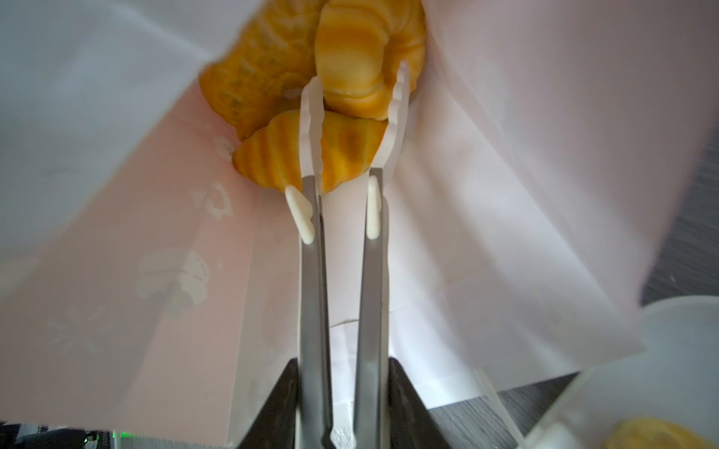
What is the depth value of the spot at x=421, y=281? 17.4 cm
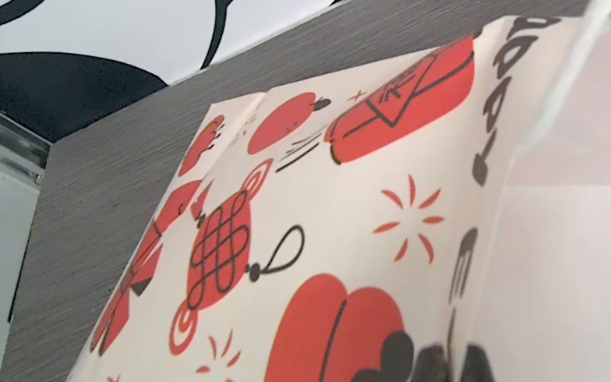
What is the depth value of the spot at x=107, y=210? 50.4 cm
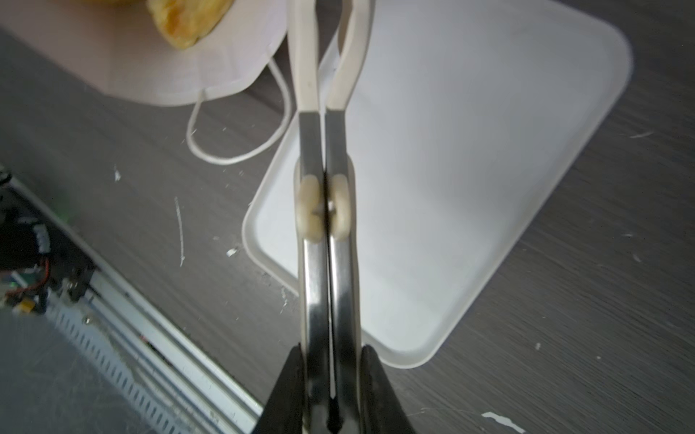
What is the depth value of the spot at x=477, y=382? 22.2 cm
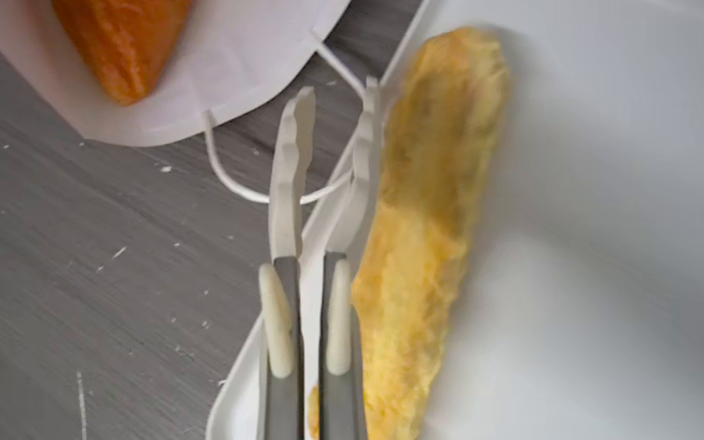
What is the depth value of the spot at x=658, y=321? 23.6 cm
